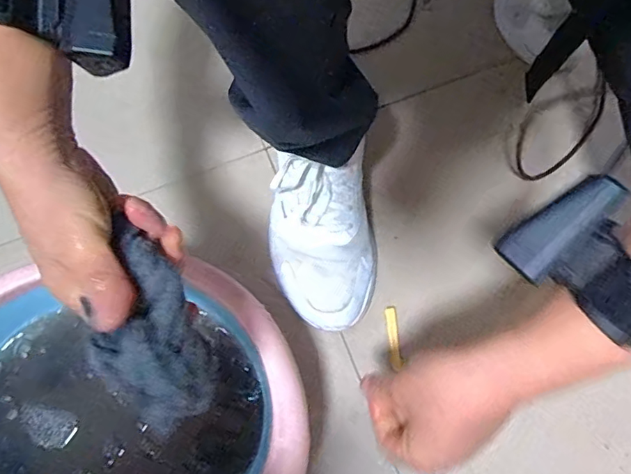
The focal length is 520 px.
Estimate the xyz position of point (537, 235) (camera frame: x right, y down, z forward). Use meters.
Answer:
(0.123, -0.001, 0.287)

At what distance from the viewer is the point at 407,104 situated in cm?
58.2

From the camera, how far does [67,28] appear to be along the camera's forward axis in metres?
0.28

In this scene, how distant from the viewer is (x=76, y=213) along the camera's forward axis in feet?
0.90

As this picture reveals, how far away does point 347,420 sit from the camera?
486mm

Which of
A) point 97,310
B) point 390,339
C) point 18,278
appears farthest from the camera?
point 390,339

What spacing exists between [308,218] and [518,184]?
0.24 meters

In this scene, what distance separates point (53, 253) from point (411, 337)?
1.130 ft

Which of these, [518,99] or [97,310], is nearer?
[97,310]

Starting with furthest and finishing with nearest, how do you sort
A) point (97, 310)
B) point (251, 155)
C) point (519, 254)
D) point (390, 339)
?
point (251, 155) > point (390, 339) > point (519, 254) > point (97, 310)

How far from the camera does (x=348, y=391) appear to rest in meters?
0.50

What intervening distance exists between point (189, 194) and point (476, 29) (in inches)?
15.09

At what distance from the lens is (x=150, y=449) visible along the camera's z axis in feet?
1.41

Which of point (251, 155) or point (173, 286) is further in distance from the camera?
point (251, 155)

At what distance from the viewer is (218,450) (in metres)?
0.43

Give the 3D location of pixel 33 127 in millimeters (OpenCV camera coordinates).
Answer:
(-155, -60, 284)

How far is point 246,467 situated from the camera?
16.63 inches

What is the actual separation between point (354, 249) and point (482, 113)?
243 mm

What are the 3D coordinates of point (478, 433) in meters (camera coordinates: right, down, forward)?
(0.102, 0.123, 0.324)

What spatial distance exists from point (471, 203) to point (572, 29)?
185 mm

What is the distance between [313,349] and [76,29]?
339mm

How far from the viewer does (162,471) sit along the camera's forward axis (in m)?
0.42

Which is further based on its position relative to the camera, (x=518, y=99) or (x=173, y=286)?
(x=518, y=99)
